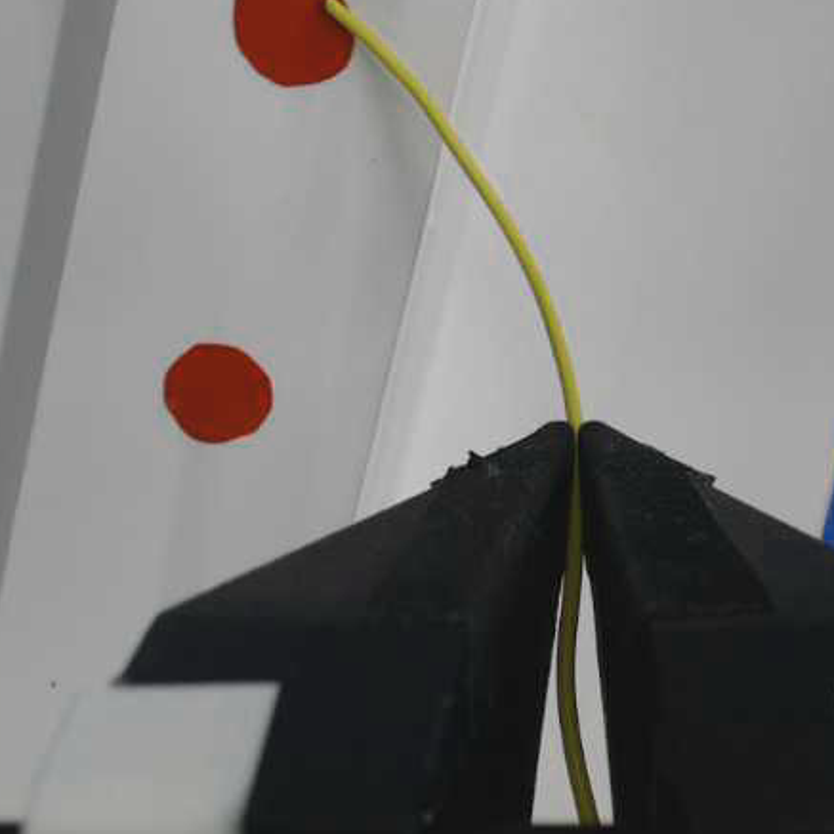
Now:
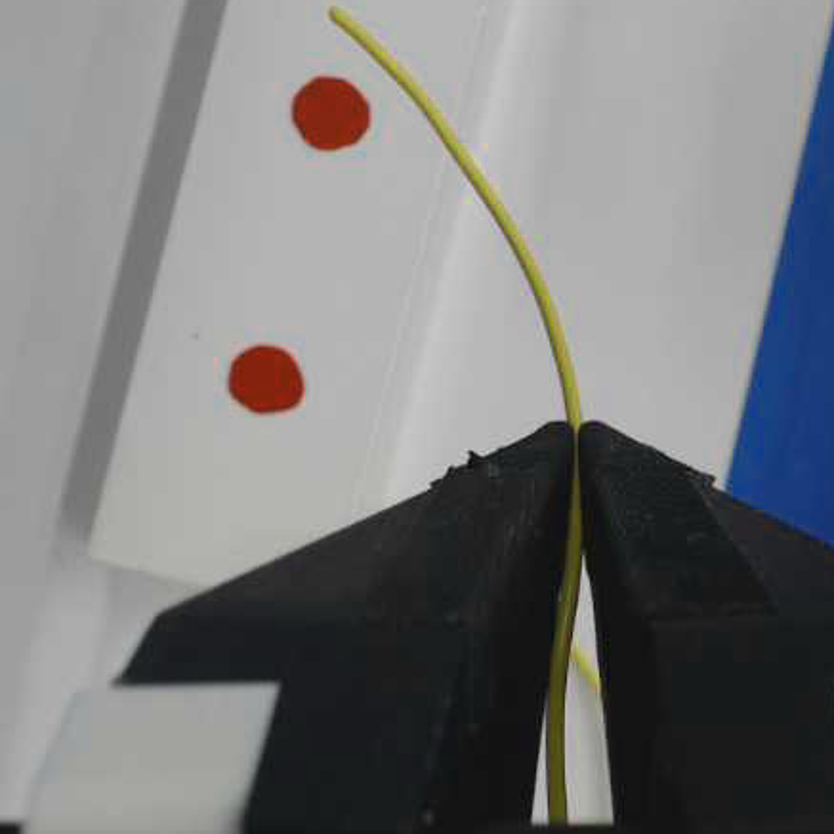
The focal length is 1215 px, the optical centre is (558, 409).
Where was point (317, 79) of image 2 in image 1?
[197, 345]
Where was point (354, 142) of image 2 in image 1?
[250, 428]
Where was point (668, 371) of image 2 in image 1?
hidden
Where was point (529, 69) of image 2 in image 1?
[495, 289]
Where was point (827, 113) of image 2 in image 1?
out of view
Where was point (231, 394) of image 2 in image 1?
hidden
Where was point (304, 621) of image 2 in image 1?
on the gripper
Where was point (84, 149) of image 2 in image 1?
out of view
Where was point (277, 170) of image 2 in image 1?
[149, 469]
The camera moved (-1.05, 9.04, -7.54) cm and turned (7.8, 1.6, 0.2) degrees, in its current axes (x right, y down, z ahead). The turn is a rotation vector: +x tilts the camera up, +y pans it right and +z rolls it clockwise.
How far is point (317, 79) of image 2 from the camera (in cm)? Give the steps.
In image 1: (197, 345)
Lens distortion: small
Without the rotation = (197, 345) rotated by (-7.8, -1.6, -0.2) degrees = (159, 512)
Disparity in y = 512 - 79 = 433 px
Pixels from centre = 512 - 409 = 103 px
Depth = (focal length * move down - pixels from centre * move ahead) / disparity = (1215 * 9.04 - 103 * (-7.54)) / 433 = (10983.6 - (-776.62)) / 433 = 11760.22 / 433 = 27.2 cm
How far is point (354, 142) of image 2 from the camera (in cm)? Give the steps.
In image 1: (250, 428)
Lens distortion: small
Without the rotation = (250, 428) rotated by (-7.8, -1.6, -0.2) degrees = (210, 597)
Disparity in y = 597 - 142 = 455 px
Pixels from centre = 597 - 409 = 188 px
Depth = (focal length * move down - pixels from centre * move ahead) / disparity = (1215 * 9.04 - 188 * (-7.54)) / 455 = (10983.6 - (-1417.52)) / 455 = 12401.12 / 455 = 27.3 cm
